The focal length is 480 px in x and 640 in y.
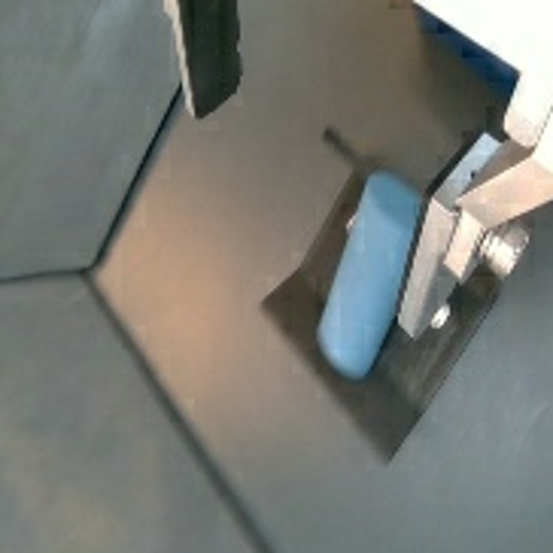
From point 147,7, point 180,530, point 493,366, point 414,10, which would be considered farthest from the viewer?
point 147,7

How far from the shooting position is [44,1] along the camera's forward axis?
15.18 inches

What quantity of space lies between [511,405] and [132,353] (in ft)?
1.03

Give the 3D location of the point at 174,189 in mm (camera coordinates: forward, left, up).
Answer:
(427, 91, 58)

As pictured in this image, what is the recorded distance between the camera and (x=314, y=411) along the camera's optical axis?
1.185ft

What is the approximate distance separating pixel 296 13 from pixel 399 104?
0.11m

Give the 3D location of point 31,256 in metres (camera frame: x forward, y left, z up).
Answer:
(0.451, 0.233, 0.014)

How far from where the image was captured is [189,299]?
416 mm

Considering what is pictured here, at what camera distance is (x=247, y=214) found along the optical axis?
1.291ft

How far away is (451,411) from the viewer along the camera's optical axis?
31.8 cm

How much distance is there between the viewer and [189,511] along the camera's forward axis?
1.230ft

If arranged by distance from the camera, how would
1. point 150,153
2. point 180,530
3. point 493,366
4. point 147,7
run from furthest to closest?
point 150,153 → point 147,7 → point 180,530 → point 493,366

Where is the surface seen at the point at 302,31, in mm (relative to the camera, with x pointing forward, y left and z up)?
(378, -21, 147)

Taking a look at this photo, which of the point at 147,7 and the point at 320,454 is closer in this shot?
the point at 320,454

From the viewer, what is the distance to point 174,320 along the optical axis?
16.63 inches

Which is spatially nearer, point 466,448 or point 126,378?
point 466,448

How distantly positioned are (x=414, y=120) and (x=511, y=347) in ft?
0.44

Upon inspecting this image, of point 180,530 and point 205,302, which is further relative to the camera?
point 205,302

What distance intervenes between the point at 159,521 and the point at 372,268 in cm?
22.9

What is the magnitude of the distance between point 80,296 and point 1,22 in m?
0.19

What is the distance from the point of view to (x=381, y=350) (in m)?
0.33

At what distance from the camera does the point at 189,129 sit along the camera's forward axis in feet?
1.39

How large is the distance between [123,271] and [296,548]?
0.24 m
